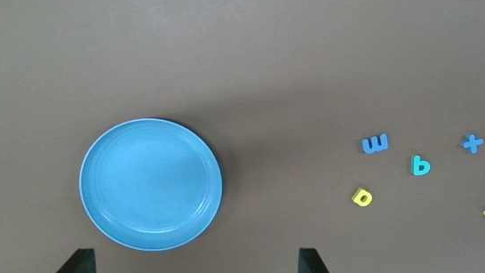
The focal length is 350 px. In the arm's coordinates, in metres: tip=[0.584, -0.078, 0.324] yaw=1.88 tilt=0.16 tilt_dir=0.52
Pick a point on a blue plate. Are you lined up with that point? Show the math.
Blue plate: pixel (150, 183)
Where the gripper would land: (203, 112)
Error right in the picture ≈ -0.080 m
Error up in the picture ≈ -0.102 m
Picture right, in the arm's axes = (cos(yaw), sin(yaw)) = (cos(1.88), sin(1.88)) = (-0.304, 0.953)
Picture up, in the arm's axes = (-sin(yaw), cos(yaw)) = (-0.953, -0.304)
Move = error right * picture right + error up * picture up = -0.080 * (-0.304, 0.953) + (-0.102) * (-0.953, -0.304) = (0.122, -0.045) m
Goal = tip + move = (0.584, -0.078) + (0.122, -0.045) = (0.706, -0.123) m
Length of the move = sqrt(0.122^2 + (-0.045)^2) = 0.130 m
Lined up (within 0.02 m)? 0.130 >= 0.02, so no
